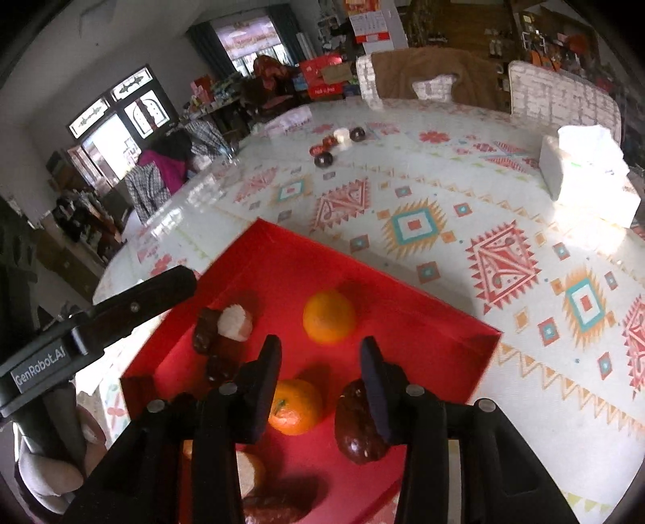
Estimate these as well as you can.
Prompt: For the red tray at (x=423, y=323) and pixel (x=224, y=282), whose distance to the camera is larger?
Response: pixel (x=224, y=282)

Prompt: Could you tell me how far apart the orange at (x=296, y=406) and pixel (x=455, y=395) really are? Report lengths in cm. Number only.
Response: 9.6

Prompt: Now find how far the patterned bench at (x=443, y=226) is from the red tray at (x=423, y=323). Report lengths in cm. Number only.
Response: 10.1

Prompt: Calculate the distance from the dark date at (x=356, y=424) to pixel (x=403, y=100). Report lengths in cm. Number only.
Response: 64.1

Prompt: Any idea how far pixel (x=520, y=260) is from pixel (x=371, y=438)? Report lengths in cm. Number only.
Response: 18.0

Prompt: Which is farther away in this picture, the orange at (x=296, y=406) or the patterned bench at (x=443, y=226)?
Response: patterned bench

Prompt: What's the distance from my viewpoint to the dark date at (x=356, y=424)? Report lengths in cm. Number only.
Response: 11.2

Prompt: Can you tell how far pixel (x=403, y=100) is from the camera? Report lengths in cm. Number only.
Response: 45.9

